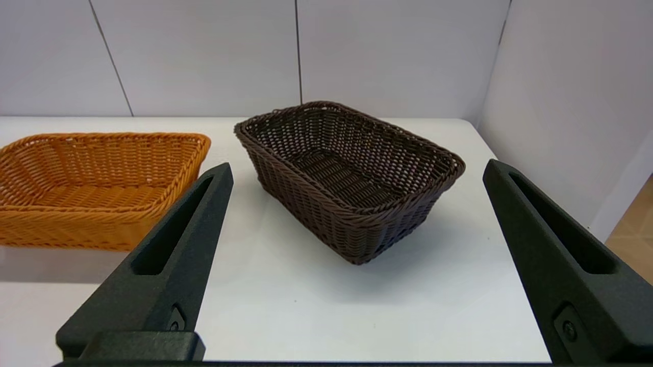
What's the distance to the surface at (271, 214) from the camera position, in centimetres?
roughly 46.0 centimetres
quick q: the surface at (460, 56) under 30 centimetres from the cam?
no
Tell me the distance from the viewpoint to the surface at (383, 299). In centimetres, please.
roughly 34.3 centimetres
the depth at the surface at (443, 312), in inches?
roughly 13.0 inches
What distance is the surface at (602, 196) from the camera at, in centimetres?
roughly 37.3 centimetres
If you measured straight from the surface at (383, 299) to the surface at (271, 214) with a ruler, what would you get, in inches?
roughly 7.7 inches
